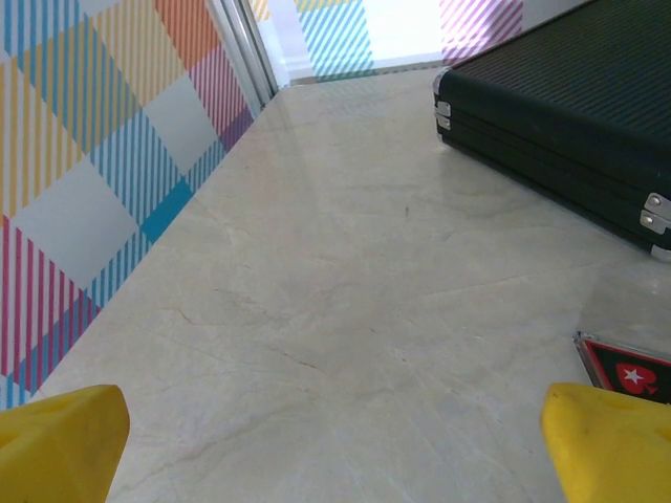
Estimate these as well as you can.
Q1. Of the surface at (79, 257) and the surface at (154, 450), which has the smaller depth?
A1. surface at (154, 450)

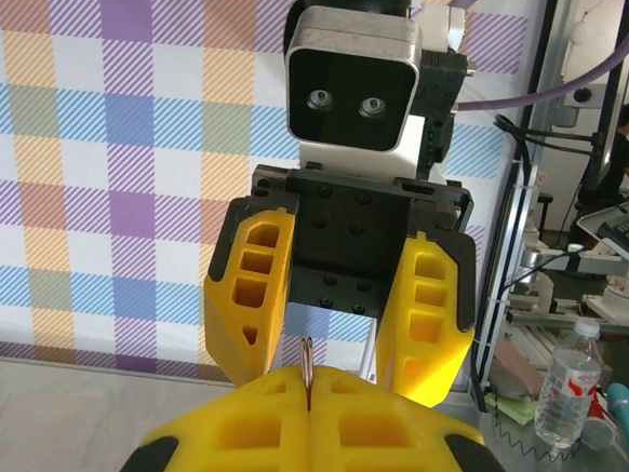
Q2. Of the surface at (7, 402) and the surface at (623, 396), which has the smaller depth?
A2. surface at (7, 402)

